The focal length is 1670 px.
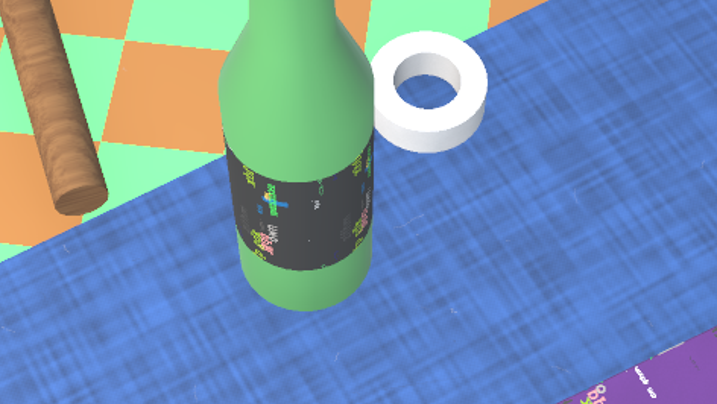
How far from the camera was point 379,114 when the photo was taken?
775 millimetres

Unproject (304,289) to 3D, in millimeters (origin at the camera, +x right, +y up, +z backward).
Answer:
(-23, -38, -724)

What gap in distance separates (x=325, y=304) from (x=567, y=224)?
0.119 metres

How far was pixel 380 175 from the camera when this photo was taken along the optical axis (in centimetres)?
77.7

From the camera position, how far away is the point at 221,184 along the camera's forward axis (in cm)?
77.5

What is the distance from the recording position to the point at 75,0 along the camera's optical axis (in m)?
0.829

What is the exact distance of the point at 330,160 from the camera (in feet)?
2.080

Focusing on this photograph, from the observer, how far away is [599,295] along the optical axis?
747 millimetres

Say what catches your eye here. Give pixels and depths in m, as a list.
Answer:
- bottle (298,119): 0.613 m

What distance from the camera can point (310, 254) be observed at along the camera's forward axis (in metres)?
0.695

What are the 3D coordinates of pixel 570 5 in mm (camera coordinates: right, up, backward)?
(105, 98, -825)

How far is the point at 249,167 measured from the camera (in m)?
0.645
